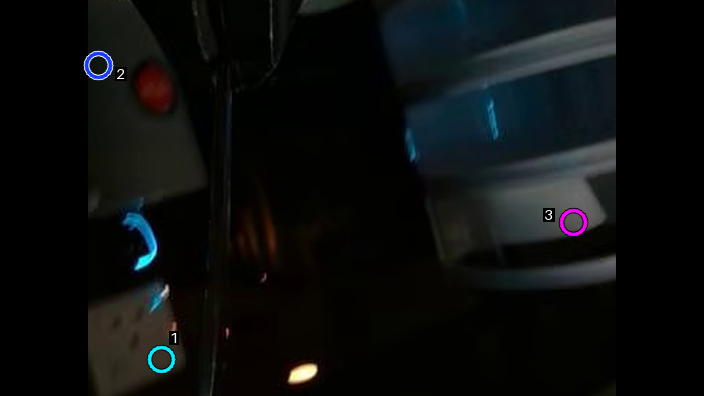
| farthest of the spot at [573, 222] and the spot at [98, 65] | The spot at [573, 222]. |
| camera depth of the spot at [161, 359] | 505 mm. |
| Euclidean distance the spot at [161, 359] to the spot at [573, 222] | 387 mm. |
